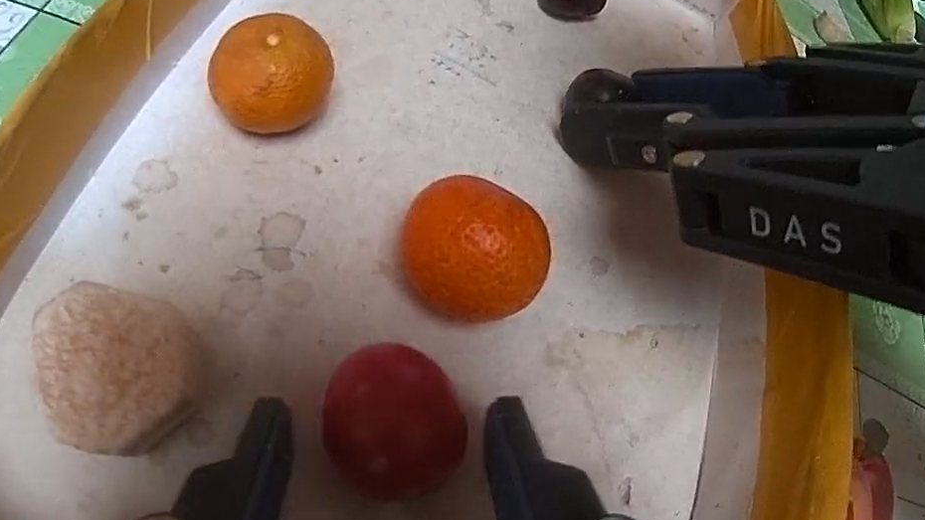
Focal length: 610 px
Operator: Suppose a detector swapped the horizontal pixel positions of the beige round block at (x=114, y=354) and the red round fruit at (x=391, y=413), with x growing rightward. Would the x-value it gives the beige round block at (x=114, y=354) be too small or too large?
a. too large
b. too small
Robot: a.
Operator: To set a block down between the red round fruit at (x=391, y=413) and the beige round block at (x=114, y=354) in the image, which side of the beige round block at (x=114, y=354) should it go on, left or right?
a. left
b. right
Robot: b.
